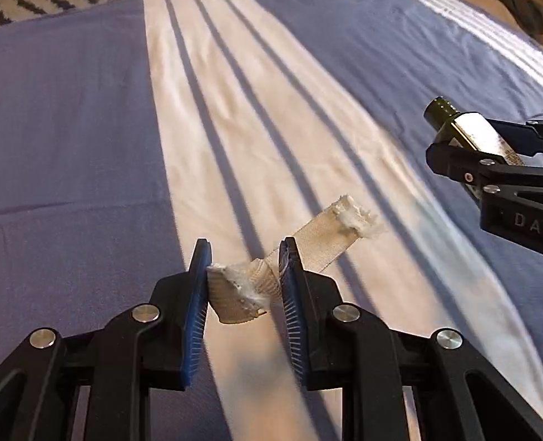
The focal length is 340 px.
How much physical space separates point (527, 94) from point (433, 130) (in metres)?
0.285

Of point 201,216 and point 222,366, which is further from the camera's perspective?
point 201,216

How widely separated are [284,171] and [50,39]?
1.549ft

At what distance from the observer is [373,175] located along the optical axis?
10.65 inches

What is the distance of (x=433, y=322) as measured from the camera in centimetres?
19.6

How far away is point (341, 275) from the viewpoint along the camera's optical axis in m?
0.218

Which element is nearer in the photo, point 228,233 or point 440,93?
point 228,233

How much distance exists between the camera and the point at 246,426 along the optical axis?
0.159m

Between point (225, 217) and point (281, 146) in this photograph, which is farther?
point (281, 146)

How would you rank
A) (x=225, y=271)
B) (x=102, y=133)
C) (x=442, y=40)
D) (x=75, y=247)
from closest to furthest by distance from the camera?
1. (x=225, y=271)
2. (x=75, y=247)
3. (x=102, y=133)
4. (x=442, y=40)

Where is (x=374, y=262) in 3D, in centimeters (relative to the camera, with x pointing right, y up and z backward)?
(6.9, -3.0, -22.4)

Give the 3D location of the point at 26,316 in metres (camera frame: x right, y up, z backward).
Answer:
(-0.156, -0.071, -0.177)

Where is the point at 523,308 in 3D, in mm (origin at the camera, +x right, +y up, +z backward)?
(182, -73, -195)

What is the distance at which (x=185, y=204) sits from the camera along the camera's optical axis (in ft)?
0.803

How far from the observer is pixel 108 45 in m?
0.398

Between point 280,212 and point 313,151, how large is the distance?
71 millimetres

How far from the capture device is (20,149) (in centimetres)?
26.3

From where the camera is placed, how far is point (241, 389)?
0.172 m

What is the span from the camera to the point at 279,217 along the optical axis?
0.801ft

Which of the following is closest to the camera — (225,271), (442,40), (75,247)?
(225,271)

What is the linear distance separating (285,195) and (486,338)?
0.180 metres

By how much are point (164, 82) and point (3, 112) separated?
206 millimetres

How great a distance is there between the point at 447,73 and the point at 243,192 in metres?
0.355
